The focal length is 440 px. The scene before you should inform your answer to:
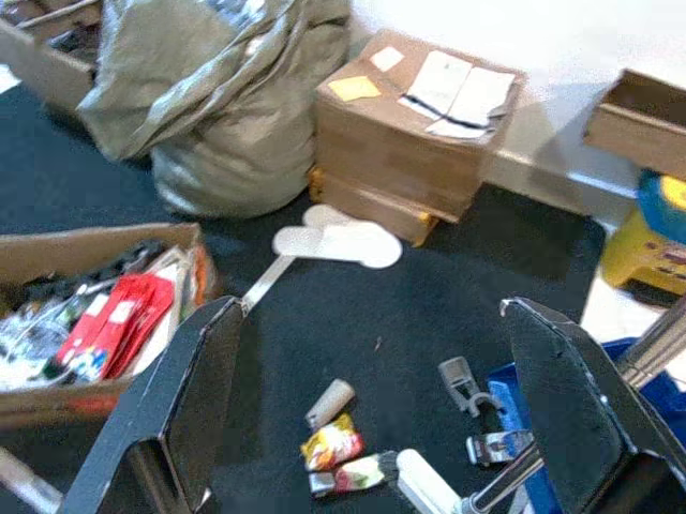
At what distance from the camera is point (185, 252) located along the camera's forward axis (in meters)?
0.847

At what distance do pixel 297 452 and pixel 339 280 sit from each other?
36.5cm

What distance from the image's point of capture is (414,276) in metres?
0.966

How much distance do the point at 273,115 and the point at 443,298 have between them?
51.9 centimetres

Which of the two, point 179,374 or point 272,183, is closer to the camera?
point 179,374

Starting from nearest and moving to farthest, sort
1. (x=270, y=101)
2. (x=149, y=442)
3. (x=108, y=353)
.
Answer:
(x=149, y=442) → (x=108, y=353) → (x=270, y=101)

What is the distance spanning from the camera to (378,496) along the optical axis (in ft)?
2.329

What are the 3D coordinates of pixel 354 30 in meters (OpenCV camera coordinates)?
(0.025, -0.556, 1.044)

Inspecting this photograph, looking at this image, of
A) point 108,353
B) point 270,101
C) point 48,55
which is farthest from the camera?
point 48,55

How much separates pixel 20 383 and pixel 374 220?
74.2 centimetres

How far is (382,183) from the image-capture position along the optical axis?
3.128 ft

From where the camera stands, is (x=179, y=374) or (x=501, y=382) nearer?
(x=179, y=374)

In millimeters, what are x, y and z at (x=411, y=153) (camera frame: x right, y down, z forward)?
(134, -210, 863)

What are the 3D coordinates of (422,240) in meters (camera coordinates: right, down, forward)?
(0.180, -0.043, 0.990)

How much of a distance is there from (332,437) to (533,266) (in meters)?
0.588

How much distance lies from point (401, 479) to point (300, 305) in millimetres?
394

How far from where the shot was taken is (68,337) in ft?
2.498

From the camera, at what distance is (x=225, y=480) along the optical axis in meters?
0.730

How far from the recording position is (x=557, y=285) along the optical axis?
3.116 ft

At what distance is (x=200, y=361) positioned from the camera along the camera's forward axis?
0.267 ft

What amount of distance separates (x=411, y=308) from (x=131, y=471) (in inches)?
34.39

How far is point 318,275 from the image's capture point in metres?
0.971
